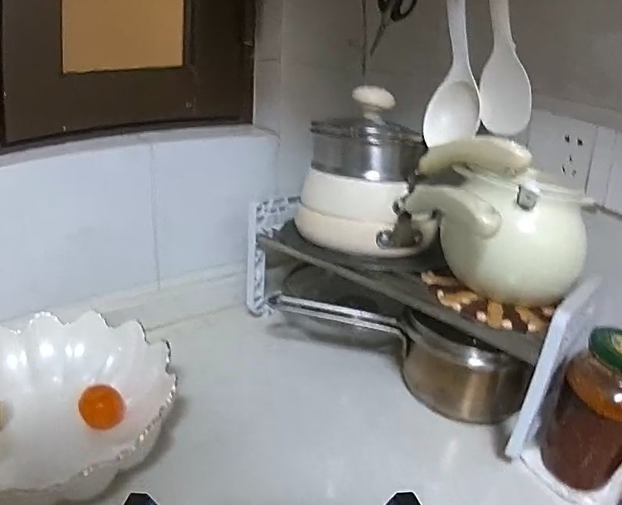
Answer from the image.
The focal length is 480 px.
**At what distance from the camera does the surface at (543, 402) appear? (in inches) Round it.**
16 inches

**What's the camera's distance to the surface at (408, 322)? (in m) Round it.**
0.50 meters

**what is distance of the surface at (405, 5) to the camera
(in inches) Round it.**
21 inches

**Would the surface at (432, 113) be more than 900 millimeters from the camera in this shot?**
No

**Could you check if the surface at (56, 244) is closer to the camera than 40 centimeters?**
No

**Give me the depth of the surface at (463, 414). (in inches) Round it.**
18 inches

